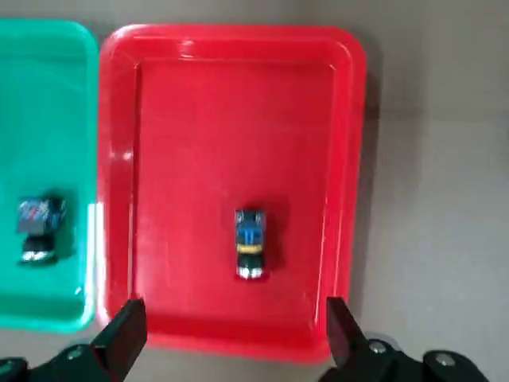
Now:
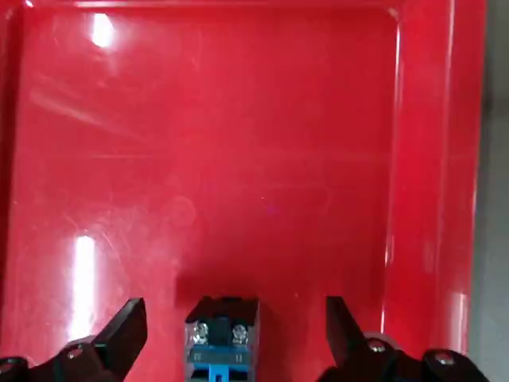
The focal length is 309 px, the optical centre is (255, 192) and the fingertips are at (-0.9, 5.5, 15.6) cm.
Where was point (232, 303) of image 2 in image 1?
[253, 206]
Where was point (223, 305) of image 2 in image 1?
[249, 207]
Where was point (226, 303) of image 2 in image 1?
[250, 207]
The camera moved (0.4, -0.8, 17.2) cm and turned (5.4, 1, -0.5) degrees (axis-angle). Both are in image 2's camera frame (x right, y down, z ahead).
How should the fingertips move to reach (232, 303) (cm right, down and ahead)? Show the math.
Same point in image 1: (253, 206)
Lens distortion: small
With the camera's turn undone = (253, 206) rotated by (-5.4, -1, 0.5) degrees = (247, 235)
Parallax in y = 235 - 303 = -68 px
Pixels from centre = 235 - 192 = 43 px
Depth = (focal length * move down - pixels from centre * move ahead) / parallax = (309 * (-0.8) - 43 * 17.2) / (-68) = (-247.2 - 739.6) / (-68) = -986.8 / (-68) = 14.5 cm
Right of the camera = (x - centre x) * depth / focal length = (232 - 255) * 14.5 / 309 = -1.1 cm
Down from the camera = (y - centre y) * depth / focal length = (303 - 192) * 14.5 / 309 = 5.2 cm
From the fingertips = (right, down, depth) - fingertips = (-1.1, 5.2, 14.5) - (-0.9, 5.5, 15.6) = (-0.2, -0.3, -1.1) cm
Between the fingers? yes
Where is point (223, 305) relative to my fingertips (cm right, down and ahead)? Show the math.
Same point in image 1: (249, 207)
Lens distortion: small
With the camera's turn undone = (249, 207) rotated by (-5.4, -1, 0.5) degrees = (243, 236)
Parallax in y = 236 - 305 = -69 px
Pixels from centre = 236 - 192 = 44 px
Depth = (focal length * move down - pixels from centre * move ahead) / parallax = (309 * (-0.8) - 44 * 17.2) / (-69) = (-247.2 - 756.8) / (-69) = -1004 / (-69) = 14.6 cm
Right of the camera = (x - centre x) * depth / focal length = (223 - 255) * 14.6 / 309 = -1.5 cm
Down from the camera = (y - centre y) * depth / focal length = (305 - 192) * 14.6 / 309 = 5.3 cm
From the fingertips = (right, down, depth) - fingertips = (-1.5, 5.3, 14.6) - (-0.9, 5.5, 15.6) = (-0.6, -0.2, -1.0) cm
Between the fingers? yes
